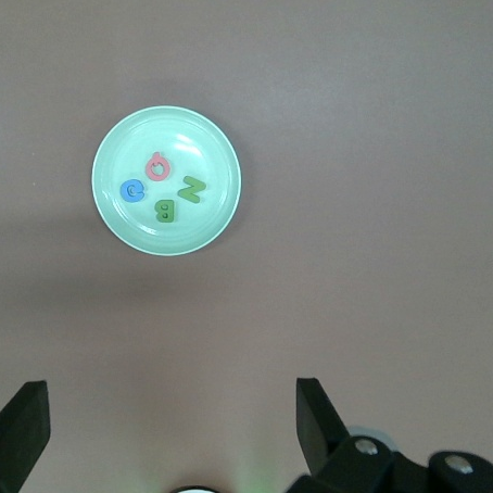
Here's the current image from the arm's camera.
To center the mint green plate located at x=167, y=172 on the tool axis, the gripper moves 0.030 m to the left and 0.096 m up.
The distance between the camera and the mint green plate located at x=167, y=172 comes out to 0.577 m.
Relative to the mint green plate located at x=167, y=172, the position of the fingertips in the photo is lower.
